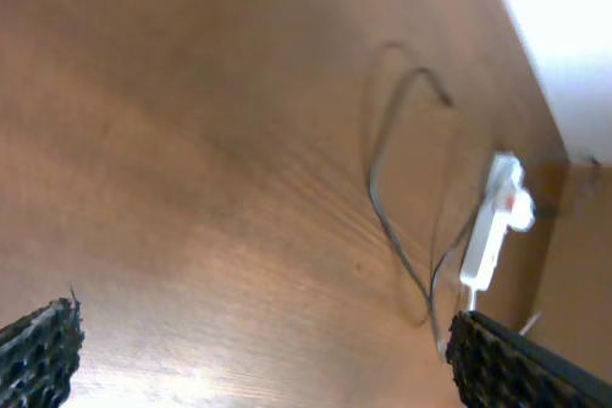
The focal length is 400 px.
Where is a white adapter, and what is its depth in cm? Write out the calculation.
Position in the image: (505, 213)
Endpoints: (483, 289), (521, 164)
Size in pixels = √((521 − 483)² + (289 − 164)²) = 131 px
Real size ≈ 20.4 cm
Distance from the camera = focal length × real size ÷ size in pixels = 400 × 20.4 ÷ 131 = 62.3 cm
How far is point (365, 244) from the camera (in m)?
0.414
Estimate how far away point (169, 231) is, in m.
0.268
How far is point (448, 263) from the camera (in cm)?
54.4
